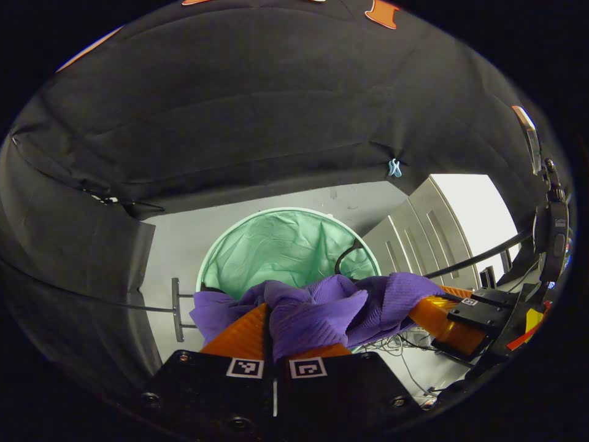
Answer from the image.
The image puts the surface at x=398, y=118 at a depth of 580 mm.
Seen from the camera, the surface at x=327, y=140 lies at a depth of 651 mm.
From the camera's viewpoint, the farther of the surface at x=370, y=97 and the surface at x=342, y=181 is the surface at x=342, y=181.
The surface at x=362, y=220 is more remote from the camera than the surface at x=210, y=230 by 169 mm.
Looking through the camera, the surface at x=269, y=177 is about 778 mm away.
